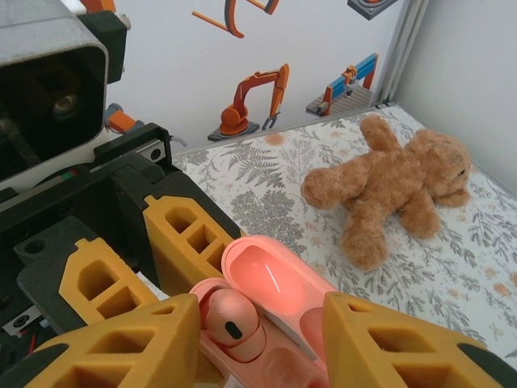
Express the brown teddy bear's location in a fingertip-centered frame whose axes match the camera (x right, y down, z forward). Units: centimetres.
(20.3, -5.7, 39.2)
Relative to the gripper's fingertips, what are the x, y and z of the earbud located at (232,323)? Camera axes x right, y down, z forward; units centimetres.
(-0.9, 0.5, 0.1)
